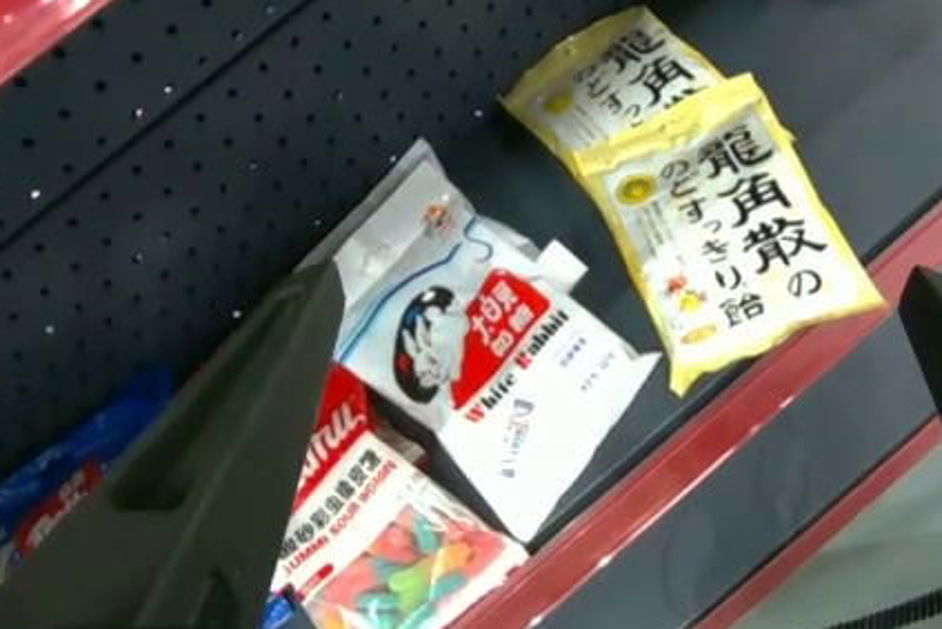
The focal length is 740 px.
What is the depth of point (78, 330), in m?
0.491
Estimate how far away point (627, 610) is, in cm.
78.0
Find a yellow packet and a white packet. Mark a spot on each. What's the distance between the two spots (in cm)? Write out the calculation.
Yellow packet: at (738, 256), depth ~ 45.0 cm
White packet: at (467, 341), depth ~ 45.7 cm
Difference across the image ~ 17.4 cm
Depth difference = 45.7 - 45.0 = 0.7 cm
Distance = sqrt(difference across the image**2 + depth difference**2) = sqrt(17.4**2 + 0.7**2) = 17.4 cm
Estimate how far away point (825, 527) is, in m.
0.798
